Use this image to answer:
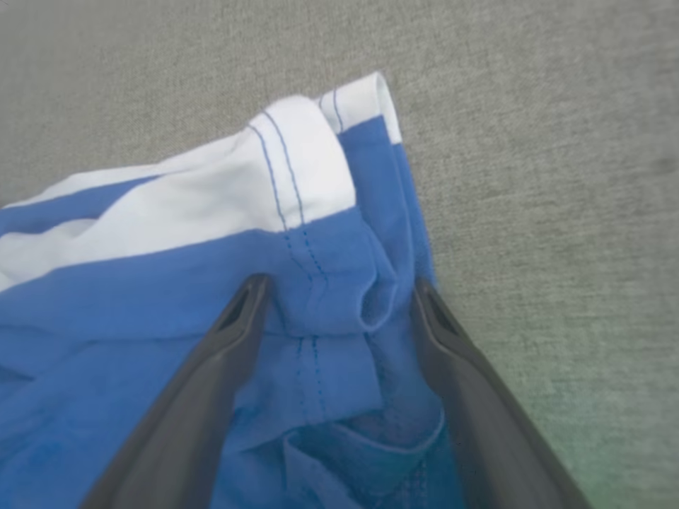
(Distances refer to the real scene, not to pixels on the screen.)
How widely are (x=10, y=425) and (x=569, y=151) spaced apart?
0.200 meters

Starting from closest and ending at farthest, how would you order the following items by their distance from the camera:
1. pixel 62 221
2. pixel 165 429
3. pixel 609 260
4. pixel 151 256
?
1. pixel 165 429
2. pixel 609 260
3. pixel 151 256
4. pixel 62 221

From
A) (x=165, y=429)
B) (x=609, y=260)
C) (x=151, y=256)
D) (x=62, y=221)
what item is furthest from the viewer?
(x=62, y=221)

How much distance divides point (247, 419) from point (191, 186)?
68mm

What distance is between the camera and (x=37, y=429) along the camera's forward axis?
0.119 metres

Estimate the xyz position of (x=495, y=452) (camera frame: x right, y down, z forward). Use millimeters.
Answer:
(27, 34, 60)

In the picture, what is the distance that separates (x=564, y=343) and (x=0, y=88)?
33.6 centimetres

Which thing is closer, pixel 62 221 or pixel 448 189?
pixel 448 189

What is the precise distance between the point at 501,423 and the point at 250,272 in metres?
0.070

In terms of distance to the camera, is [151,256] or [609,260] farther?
[151,256]

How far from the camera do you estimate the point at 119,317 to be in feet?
0.363

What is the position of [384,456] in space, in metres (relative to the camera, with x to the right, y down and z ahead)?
(0.011, 0.050, 0.086)

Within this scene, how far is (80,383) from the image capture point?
0.381 ft

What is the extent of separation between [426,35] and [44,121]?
0.670ft

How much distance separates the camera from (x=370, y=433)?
3.57 inches

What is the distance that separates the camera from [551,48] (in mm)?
96

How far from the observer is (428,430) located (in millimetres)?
88

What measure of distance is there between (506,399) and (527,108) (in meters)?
0.076

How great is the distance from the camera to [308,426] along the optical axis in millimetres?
91

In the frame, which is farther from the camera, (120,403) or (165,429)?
(120,403)

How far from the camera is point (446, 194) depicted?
0.100 m

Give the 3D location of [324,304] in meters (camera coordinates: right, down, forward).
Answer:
(-0.004, 0.013, 0.092)

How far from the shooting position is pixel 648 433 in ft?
0.260
